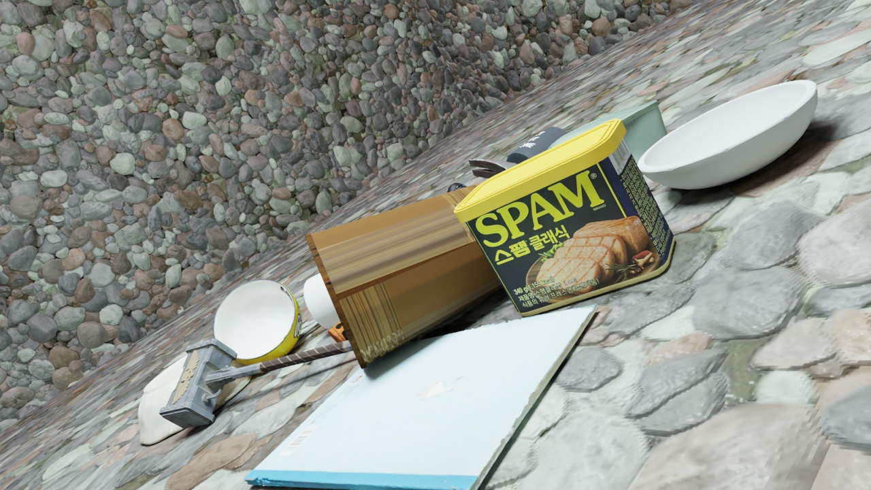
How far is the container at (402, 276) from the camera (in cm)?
58.2
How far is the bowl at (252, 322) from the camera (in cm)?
85.0
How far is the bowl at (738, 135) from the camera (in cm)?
53.9
